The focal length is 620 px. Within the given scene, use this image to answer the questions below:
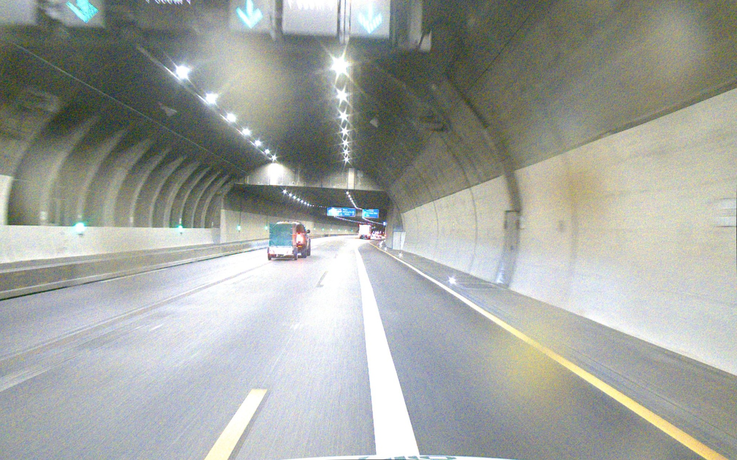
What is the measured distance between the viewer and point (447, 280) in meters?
20.3

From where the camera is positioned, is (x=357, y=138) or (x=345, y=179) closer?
(x=357, y=138)

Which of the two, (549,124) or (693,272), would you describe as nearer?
(693,272)

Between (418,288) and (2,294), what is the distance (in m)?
10.2

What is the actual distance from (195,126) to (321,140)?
13.7 m

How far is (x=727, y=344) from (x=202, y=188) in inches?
1763

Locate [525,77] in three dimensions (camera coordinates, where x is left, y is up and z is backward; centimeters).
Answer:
(-298, 280, -1220)

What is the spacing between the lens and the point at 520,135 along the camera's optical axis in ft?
47.4

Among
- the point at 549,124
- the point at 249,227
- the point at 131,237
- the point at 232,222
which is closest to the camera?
the point at 549,124

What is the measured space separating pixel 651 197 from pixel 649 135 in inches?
36.0

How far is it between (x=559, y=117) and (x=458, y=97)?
5.64 metres

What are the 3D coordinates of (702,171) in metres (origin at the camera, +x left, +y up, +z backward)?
(-4.10, 0.66, -7.75)

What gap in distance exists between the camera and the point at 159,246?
1540 inches

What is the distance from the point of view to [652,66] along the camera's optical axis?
8098 mm

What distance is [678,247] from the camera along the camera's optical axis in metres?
8.45

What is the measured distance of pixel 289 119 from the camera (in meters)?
38.5

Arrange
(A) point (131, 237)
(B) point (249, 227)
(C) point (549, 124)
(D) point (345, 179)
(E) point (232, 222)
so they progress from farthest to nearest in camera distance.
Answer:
(B) point (249, 227)
(E) point (232, 222)
(D) point (345, 179)
(A) point (131, 237)
(C) point (549, 124)

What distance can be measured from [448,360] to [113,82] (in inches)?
782

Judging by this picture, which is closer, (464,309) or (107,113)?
(464,309)

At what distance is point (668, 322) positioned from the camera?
8.34 meters

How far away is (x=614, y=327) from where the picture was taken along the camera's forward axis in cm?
994

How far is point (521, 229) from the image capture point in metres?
16.4

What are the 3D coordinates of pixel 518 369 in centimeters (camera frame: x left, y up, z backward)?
(-168, -159, -721)
